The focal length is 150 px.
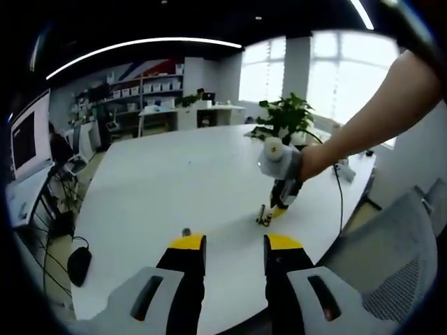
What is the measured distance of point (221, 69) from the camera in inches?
180.34

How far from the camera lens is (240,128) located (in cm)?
126.7

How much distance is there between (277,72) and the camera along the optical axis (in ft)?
8.93

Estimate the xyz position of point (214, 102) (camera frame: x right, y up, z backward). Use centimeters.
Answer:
(-46.6, 179.4, -360.5)

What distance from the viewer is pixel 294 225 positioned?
350mm

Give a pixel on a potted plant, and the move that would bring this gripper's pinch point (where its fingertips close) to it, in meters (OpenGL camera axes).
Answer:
[288,117], offset (0.360, 0.388, -0.738)

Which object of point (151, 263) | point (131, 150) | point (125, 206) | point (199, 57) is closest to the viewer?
point (151, 263)

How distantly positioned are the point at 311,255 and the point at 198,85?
5.72 m

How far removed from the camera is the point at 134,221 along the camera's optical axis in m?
0.32

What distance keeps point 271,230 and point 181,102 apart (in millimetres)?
3528

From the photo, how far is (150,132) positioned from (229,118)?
2.29 m

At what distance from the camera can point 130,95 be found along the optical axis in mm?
3656

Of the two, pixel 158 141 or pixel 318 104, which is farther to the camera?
pixel 318 104

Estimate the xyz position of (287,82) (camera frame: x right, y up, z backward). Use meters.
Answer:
(1.118, 1.779, -2.482)

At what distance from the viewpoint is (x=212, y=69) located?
468.7cm

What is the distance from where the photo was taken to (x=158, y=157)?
2.175 feet

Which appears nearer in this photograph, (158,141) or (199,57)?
(158,141)

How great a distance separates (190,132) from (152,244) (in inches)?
36.31
